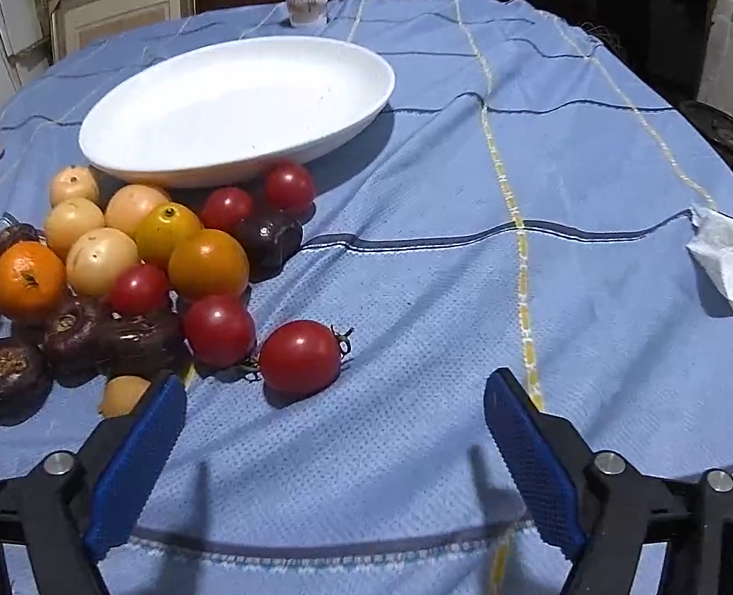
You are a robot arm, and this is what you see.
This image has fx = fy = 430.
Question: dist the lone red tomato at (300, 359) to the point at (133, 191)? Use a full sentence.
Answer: The 3D distance between the lone red tomato at (300, 359) and the point at (133, 191) comes to 15.1 cm.

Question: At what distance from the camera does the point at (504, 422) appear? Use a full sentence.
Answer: Relative to the camera, the point at (504, 422) sits at a depth of 10.1 cm.

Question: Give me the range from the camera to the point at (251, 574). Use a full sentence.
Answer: From the viewpoint of this photo, the point at (251, 574) is 11.7 cm away.

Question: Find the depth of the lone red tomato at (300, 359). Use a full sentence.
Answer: The picture puts the lone red tomato at (300, 359) at a depth of 16.0 cm.

